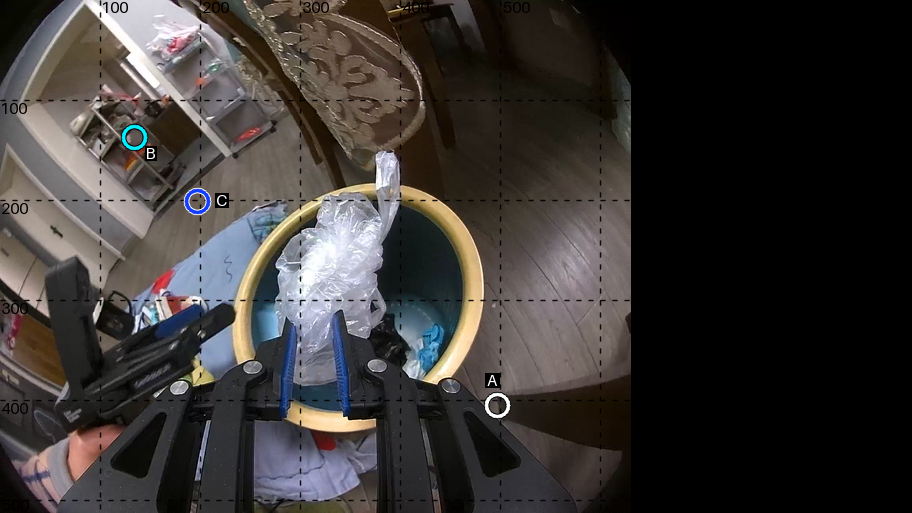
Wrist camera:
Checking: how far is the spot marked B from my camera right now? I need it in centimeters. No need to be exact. 210 centimetres.
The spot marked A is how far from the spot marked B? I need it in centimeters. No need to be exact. 363 centimetres.
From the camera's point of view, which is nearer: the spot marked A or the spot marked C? The spot marked A.
